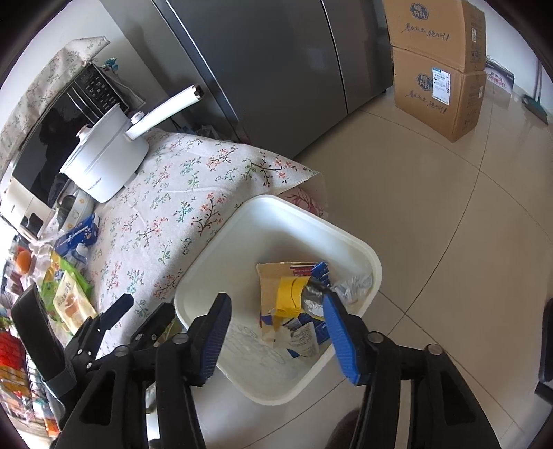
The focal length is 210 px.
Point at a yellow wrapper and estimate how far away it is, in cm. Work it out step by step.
Position in the image: (290, 294)
Edges: (276, 294), (301, 298)
Apparent size = √((301 − 276)² + (298 − 294)²) = 25 px
True size ≈ 4.5 cm
Distance from the camera = focal length × true size ÷ apparent size = 210 × 4.5 ÷ 25 = 37.8 cm
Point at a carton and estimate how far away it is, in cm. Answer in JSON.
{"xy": [270, 283], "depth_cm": 42.7}
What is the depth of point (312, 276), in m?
0.37
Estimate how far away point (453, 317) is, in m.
0.35
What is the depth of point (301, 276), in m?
0.39
